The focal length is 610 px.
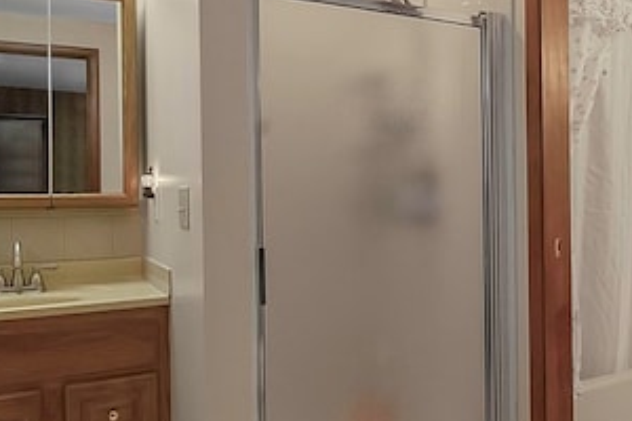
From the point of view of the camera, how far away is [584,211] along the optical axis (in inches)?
106

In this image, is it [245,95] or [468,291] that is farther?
[468,291]

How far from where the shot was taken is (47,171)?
2.47m

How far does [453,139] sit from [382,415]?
0.97m

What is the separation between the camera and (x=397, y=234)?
6.60 feet

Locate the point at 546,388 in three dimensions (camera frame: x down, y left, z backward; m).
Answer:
(0.62, -0.80, -2.03)

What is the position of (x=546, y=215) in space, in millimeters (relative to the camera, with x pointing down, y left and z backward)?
(19, -798, -2020)

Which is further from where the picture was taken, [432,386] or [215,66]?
[432,386]

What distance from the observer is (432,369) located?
82.1 inches

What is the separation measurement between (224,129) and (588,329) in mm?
1964

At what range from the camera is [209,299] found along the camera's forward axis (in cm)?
170

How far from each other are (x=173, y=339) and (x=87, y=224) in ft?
2.47

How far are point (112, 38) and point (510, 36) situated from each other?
154cm

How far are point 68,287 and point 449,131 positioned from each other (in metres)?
1.57

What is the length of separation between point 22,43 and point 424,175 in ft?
5.21

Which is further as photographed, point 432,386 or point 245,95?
point 432,386

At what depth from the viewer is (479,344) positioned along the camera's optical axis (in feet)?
7.10

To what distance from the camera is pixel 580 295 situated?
2.71 m

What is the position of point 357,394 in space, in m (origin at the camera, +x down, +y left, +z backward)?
(0.60, -0.14, -1.97)

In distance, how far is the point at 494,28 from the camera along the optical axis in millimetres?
2164

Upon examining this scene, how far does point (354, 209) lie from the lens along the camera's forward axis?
1.95 meters
